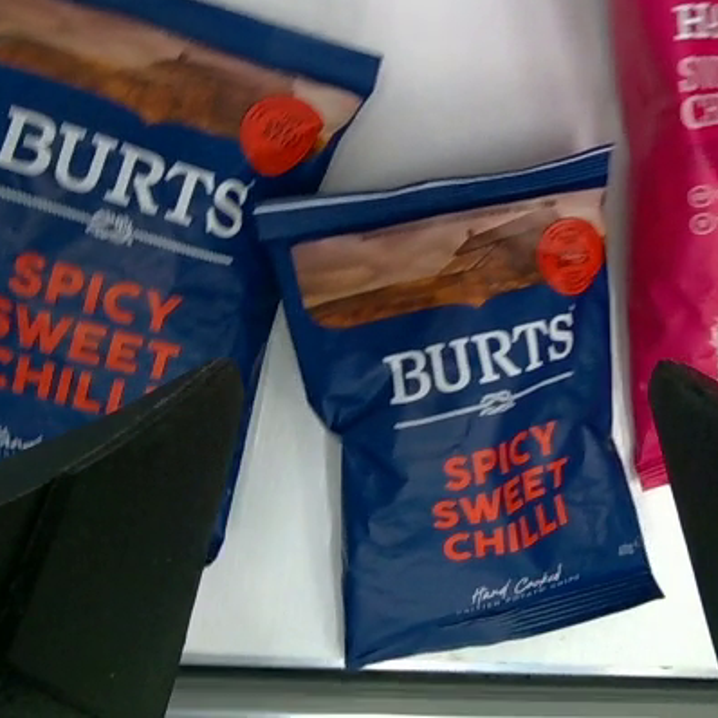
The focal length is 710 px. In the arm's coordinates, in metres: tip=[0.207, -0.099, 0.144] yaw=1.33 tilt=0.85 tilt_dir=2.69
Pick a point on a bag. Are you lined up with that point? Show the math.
Bag: at (446, 303)
Spot straight below the gripper: (383, 333)
Gap right in the picture ~ 0.023 m
Gap up in the picture ~ 0.011 m
Picture right, in the arm's axes = (cos(yaw), sin(yaw)) = (cos(1.33), sin(1.33)) = (0.238, 0.971)
Picture up, in the arm's axes = (-sin(yaw), cos(yaw)) = (-0.971, 0.238)
Move = gap right * picture right + gap up * picture up = 0.023 * (0.238, 0.971) + 0.011 * (-0.971, 0.238) = (-0.005, 0.025) m
Target = tip + move = (0.207, -0.099) + (-0.005, 0.025) = (0.202, -0.074) m
Distance to move = sqrt((-0.005)**2 + 0.025**2) = 0.025 m
Lined up (within 0.02 m)? 0.025 >= 0.02, so no
